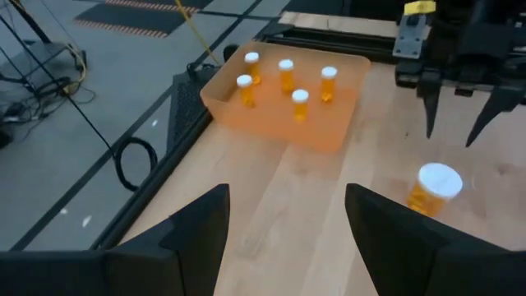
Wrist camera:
Operator: From the jaws, how far left or right is the white cap seen at [439, 178]?
Robot: 7.5 inches to the right
Operator: Measure the gap from the fingertips to the orange tray seen at [267, 120].
Robot: About 12.6 inches
Operator: How far is the white cap seen at [439, 178] beyond where the jaws currently end, along the gripper axis?
Robot: About 7.1 inches
